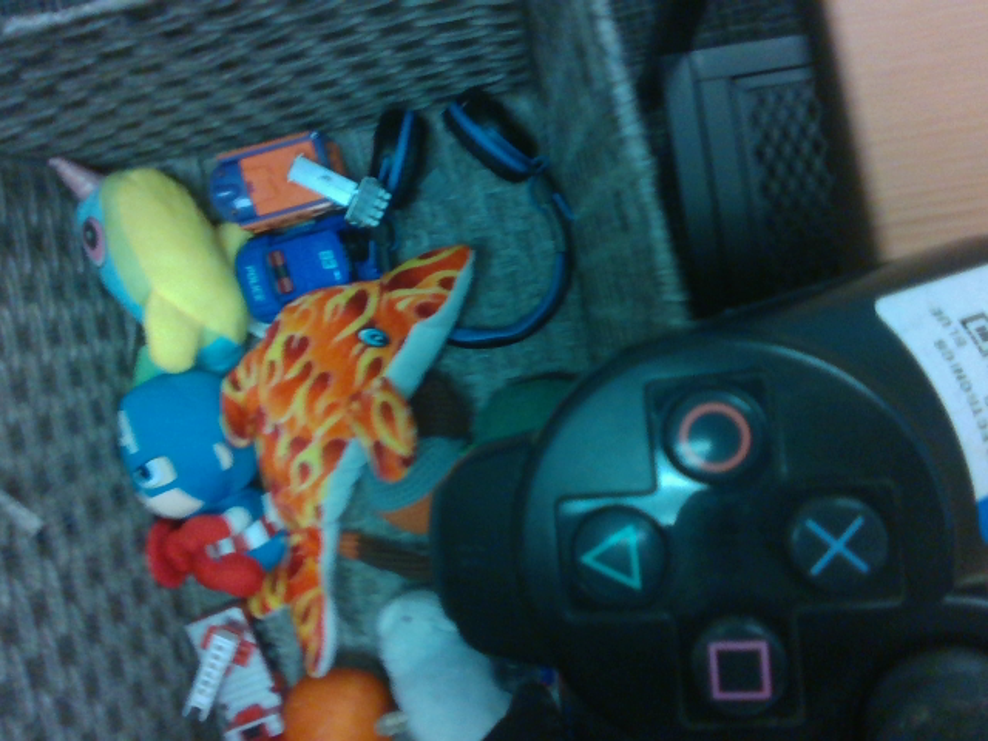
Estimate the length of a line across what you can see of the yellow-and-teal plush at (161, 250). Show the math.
Physical size: about 7.6 cm
Edges: (105, 286), (207, 222)
Size in pixels = sqrt((207 - 105)^2 + (286 - 222)^2) = 120 px
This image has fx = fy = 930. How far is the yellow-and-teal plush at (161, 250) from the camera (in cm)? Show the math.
Depth = focal length * physical size / size in pixels = 930 * 7.6 / 120 = 58.9 cm
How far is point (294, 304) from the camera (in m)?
0.60
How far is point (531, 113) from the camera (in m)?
0.61
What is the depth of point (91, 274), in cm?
63.9
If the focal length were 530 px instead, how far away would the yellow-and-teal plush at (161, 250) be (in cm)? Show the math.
Depth = focal length * physical size / size in pixels = 530 * 7.6 / 120 = 33.6 cm
